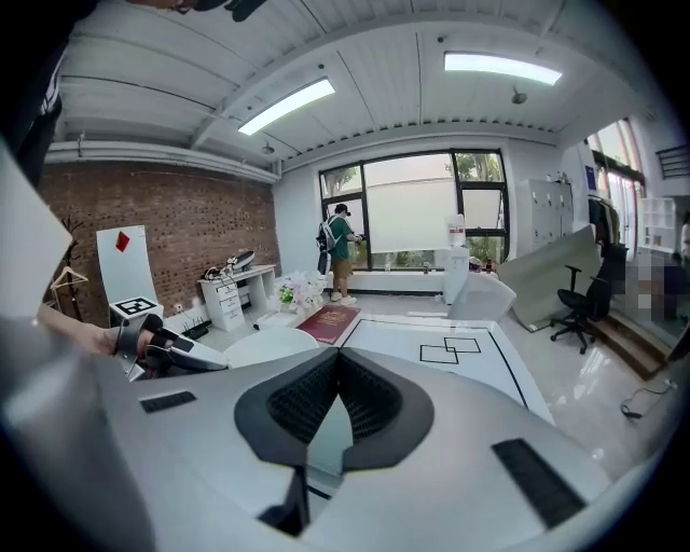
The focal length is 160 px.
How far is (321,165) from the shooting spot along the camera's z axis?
294.3 centimetres

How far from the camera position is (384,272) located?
296.6 cm

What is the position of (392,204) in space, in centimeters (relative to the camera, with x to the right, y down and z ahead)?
(92.7, -122.4, 283.4)

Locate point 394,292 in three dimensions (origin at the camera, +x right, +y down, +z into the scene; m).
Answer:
(0.915, 0.409, 2.830)

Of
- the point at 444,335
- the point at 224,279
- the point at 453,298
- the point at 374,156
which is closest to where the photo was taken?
the point at 444,335

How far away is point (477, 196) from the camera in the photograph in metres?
2.210

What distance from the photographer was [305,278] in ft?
1.930

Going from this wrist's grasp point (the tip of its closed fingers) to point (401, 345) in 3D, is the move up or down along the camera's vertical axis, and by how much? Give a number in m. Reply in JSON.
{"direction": "down", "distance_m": 0.163}

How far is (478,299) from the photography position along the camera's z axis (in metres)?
0.701

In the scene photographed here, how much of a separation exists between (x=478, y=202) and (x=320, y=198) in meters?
3.038

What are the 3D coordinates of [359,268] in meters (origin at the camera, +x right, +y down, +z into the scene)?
(0.340, -0.021, 3.353)

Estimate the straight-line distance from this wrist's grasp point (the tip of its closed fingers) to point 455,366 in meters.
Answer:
0.386

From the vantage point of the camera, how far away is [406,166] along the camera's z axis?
2583mm

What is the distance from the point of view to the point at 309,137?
236.0cm

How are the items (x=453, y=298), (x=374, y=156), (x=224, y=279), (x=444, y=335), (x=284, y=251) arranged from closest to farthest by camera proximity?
(x=444, y=335), (x=224, y=279), (x=453, y=298), (x=374, y=156), (x=284, y=251)

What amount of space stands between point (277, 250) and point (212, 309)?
204.7cm

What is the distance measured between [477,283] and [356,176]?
2984 mm

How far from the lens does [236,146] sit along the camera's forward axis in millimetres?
2099

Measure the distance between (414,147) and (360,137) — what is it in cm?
95.7

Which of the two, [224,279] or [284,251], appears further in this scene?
[284,251]

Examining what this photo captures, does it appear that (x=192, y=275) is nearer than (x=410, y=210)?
Yes

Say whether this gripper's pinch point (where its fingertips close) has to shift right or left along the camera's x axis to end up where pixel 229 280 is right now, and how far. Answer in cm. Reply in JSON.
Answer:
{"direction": "left", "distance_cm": 158.3}

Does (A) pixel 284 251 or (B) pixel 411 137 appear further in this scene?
(A) pixel 284 251

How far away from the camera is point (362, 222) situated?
3.116 m

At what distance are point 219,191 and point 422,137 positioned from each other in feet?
11.861

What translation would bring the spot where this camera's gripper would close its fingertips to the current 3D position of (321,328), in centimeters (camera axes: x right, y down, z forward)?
(-5.8, 12.5, 37.1)

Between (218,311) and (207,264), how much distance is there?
85.2 cm
